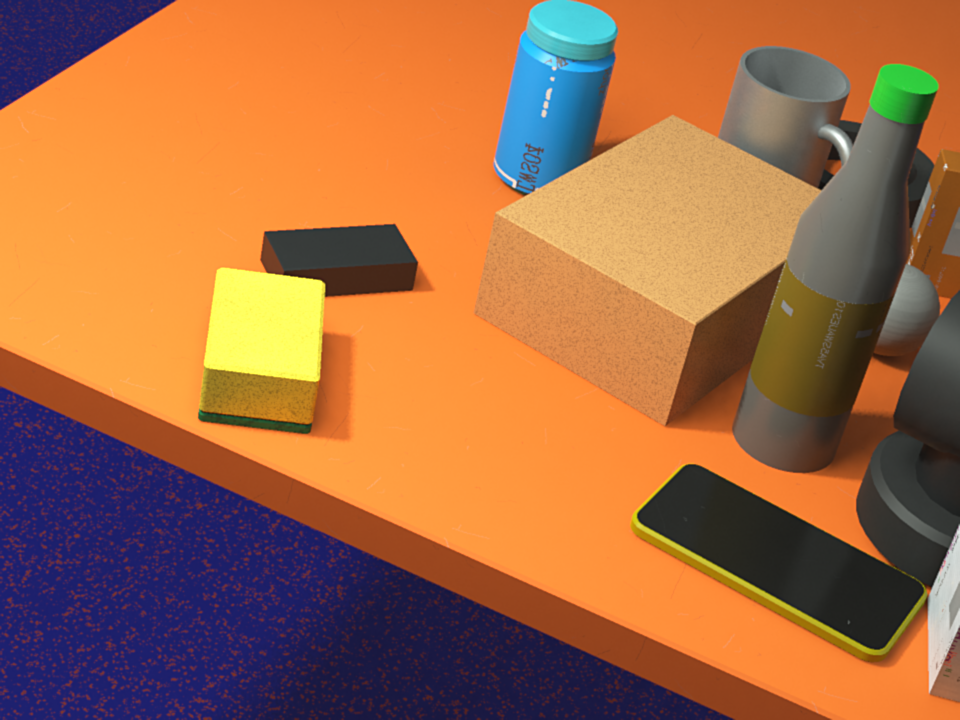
Find the real distance, not the image one, between the box @ 343,258 and the jar @ 555,94. Round it.
~19 cm
Please report the distance between the lens and the jar @ 555,94. Round it.
The depth is 121 cm.
how far between the sponge @ 263,351 and the spot at 406,633
Round it.
It's about 113 cm.
Can you tell how far the spot at 843,87 is from the camera? Round it.
It's about 123 cm away.
